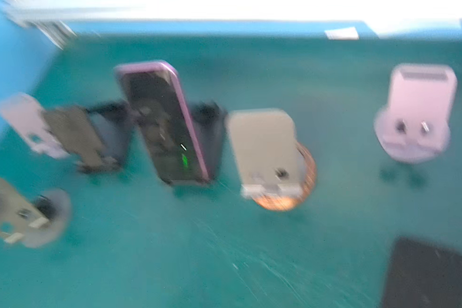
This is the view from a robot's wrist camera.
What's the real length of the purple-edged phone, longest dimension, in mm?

148 mm

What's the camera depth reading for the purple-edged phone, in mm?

347 mm

